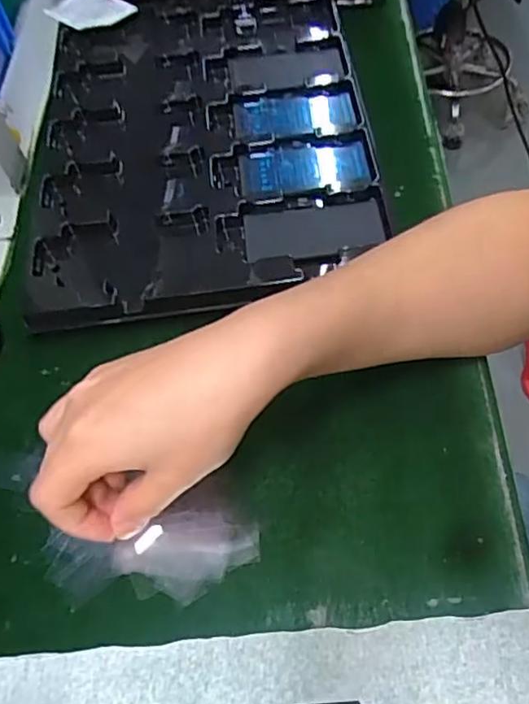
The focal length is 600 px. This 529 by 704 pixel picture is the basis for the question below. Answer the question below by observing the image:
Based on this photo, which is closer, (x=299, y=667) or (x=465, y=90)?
(x=299, y=667)

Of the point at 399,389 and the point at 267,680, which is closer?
the point at 267,680

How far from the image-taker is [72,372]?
14.79 inches

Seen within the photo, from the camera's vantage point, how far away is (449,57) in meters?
1.493

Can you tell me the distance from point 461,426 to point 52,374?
23.8 cm

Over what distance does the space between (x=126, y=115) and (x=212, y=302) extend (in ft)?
0.660

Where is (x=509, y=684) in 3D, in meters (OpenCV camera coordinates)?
(0.108, 0.148, 0.230)

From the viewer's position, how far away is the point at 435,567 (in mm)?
269

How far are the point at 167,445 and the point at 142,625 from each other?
0.094 meters

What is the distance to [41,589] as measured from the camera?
29.7 cm

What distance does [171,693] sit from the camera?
257mm

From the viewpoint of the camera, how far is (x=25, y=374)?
0.376 meters

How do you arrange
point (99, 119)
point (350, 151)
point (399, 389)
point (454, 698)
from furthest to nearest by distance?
point (99, 119), point (350, 151), point (399, 389), point (454, 698)

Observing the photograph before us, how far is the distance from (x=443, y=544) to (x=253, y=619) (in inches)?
3.91

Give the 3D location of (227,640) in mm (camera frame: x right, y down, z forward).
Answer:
(-17, 136, 267)

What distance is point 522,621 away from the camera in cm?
24.5

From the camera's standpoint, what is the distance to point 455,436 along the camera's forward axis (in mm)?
311

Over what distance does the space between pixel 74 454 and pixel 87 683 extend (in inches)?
4.21

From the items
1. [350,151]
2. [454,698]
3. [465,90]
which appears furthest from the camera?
[465,90]

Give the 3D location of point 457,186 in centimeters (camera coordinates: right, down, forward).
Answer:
(49.8, -40.1, 153.0)

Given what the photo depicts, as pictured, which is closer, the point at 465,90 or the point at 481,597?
the point at 481,597

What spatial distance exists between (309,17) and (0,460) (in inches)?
17.29

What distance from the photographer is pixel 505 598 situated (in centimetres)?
25.3
